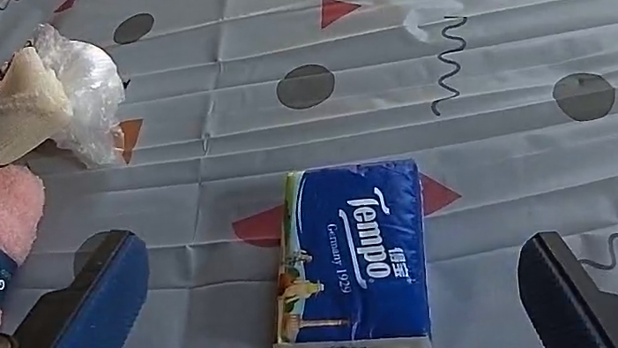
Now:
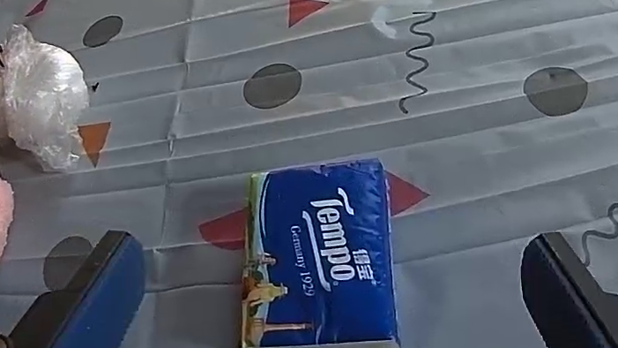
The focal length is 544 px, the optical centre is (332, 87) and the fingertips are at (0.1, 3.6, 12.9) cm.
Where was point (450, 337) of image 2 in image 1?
[480, 335]
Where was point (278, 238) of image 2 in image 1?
[314, 236]
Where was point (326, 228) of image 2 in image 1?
[362, 226]
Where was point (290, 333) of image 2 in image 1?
[326, 329]
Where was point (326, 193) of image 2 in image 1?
[362, 193]
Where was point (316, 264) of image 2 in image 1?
[352, 261]
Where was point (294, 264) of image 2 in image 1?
[330, 261]
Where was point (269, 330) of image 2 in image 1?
[305, 326]
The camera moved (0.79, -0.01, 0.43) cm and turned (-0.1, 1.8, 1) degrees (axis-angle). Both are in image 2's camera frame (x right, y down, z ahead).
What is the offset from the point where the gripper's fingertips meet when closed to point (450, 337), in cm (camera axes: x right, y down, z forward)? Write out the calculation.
Same point in image 1: (480, 335)
Lens distortion: too large to triangulate
Depth by eye ≈ 17.8 cm
Right of the camera ≈ 4.3 cm
Down from the camera ≈ 9.0 cm
From the fingertips = (right, down, depth) - fingertips = (4.3, 9.0, 17.8) - (0.1, 3.6, 12.9) = (4.2, 5.4, 4.9) cm
If I closed now, would that point be between the fingertips? no
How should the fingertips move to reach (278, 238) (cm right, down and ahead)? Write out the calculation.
Same point in image 1: (314, 236)
Lens distortion: too large to triangulate
Depth by eye ≈ 19.3 cm
Right of the camera ≈ -2.0 cm
Down from the camera ≈ 5.5 cm
From the fingertips = (right, down, depth) - fingertips = (-2.0, 5.5, 19.3) - (0.1, 3.6, 12.9) = (-2.1, 1.9, 6.4) cm
If I closed now, would that point be between the fingertips? no
